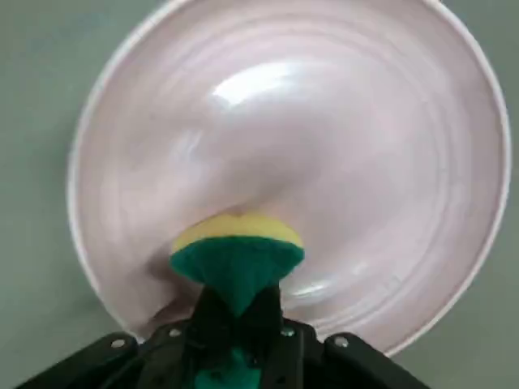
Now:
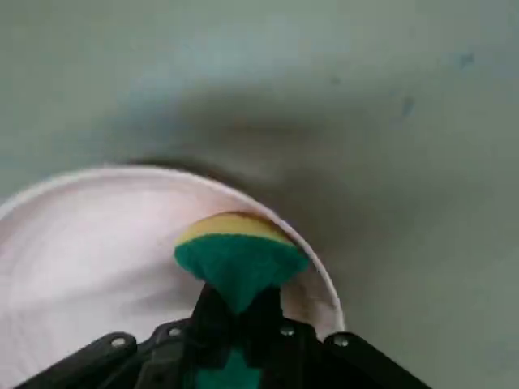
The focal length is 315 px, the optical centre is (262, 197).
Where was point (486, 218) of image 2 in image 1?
out of view
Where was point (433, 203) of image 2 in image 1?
out of view
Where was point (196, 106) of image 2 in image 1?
out of view
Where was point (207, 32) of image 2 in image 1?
out of view
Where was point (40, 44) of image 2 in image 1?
out of view
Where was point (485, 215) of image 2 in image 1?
out of view
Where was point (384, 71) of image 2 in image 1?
out of view
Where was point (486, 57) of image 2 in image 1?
out of view
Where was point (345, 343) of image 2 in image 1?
on the gripper
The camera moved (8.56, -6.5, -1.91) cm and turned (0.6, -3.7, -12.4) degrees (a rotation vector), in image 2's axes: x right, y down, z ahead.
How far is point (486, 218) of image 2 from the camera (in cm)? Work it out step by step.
Match in image 1: out of view, so can't triangulate
Depth by eye: about 16.7 cm
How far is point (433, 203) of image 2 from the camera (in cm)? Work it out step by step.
Match in image 1: out of view, so can't triangulate
Depth by eye: about 16.4 cm
